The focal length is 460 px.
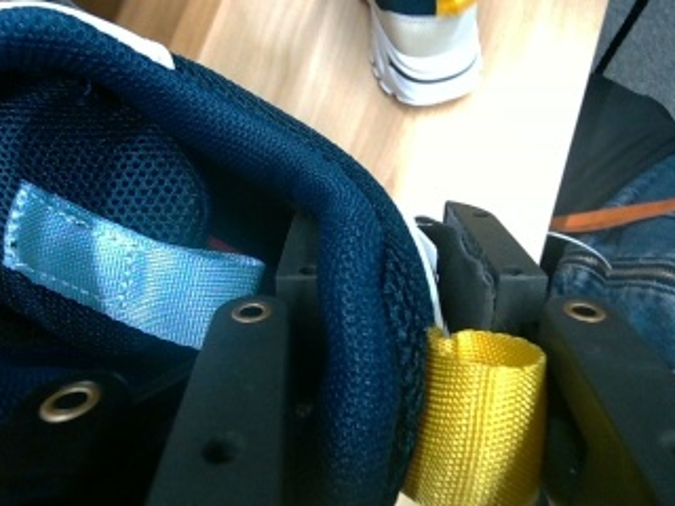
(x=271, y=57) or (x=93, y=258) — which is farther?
(x=271, y=57)

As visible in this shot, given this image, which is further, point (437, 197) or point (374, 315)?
point (437, 197)

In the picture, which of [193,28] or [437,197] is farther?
[193,28]

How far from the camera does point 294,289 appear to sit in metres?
0.083

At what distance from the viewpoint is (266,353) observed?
2.67 inches

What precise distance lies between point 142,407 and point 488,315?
2.30 inches

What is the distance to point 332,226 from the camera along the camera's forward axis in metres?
0.085

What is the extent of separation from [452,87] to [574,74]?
104 mm

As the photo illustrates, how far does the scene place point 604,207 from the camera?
36.8 cm

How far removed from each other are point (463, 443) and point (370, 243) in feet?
0.119

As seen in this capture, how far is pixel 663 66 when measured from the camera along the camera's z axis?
40.94 inches

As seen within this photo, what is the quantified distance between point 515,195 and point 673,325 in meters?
0.133

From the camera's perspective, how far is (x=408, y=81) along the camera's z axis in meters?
0.331

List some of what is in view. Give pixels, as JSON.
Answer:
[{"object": "navy mesh collar", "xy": [123, 159]}]

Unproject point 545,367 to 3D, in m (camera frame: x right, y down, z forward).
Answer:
(0.034, 0.019, 0.072)

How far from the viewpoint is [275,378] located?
6.3cm

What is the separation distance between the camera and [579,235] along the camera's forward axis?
36.6cm

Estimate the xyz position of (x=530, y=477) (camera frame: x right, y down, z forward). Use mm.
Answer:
(31, 36, 71)
